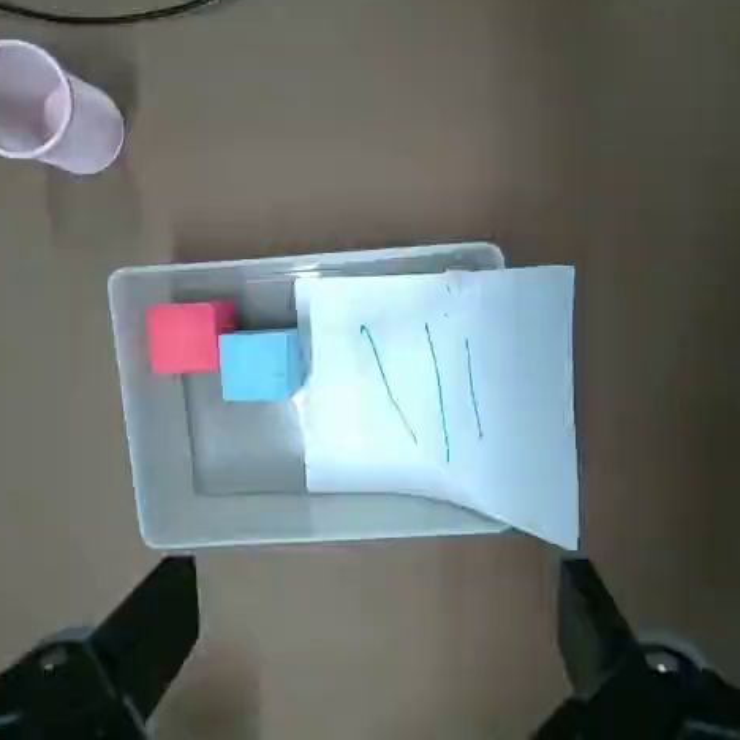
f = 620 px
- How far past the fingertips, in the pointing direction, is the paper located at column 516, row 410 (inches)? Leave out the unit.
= 13.2
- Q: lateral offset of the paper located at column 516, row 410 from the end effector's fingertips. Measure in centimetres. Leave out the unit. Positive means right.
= +8.4
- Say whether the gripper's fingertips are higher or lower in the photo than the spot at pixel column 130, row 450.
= lower
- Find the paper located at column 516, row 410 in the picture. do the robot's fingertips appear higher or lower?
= lower
